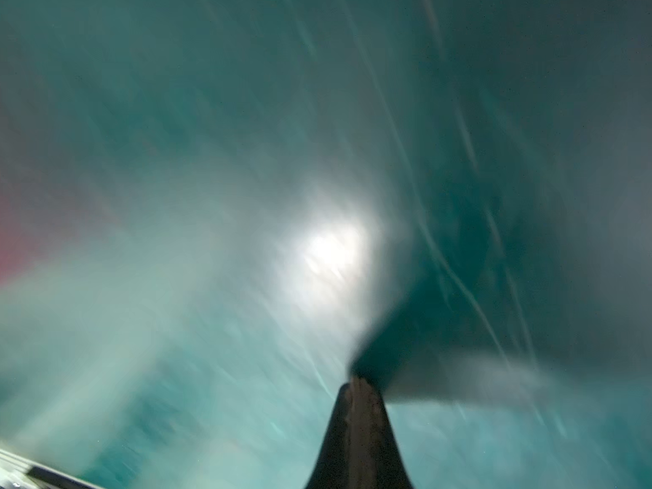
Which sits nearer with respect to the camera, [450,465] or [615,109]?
[615,109]

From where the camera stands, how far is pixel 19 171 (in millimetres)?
94

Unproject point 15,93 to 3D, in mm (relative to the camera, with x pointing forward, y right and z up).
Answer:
(79, -79, 36)

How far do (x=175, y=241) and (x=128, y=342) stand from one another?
70 mm

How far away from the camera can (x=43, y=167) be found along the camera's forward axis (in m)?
0.089

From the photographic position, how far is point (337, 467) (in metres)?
0.064

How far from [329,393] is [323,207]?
0.220 feet

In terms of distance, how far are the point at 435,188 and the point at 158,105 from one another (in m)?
0.062

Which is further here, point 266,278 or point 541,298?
point 266,278

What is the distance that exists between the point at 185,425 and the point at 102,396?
0.184 ft

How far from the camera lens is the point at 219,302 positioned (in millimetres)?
95

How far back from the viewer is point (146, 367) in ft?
0.442

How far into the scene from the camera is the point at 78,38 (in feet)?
0.218

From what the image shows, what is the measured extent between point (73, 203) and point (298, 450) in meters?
0.122

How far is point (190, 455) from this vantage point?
17.7 centimetres

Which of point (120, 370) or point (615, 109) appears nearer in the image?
point (615, 109)

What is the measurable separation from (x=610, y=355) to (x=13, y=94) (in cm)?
15.9

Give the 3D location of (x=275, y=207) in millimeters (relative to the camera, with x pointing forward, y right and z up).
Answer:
(69, -12, 8)

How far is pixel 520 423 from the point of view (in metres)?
0.077

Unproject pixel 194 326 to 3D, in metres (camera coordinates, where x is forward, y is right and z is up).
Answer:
(0.106, -0.047, -0.028)

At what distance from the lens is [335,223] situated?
6.6cm

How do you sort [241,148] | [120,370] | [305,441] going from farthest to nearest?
1. [120,370]
2. [305,441]
3. [241,148]

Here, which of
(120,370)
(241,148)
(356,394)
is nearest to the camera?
(241,148)
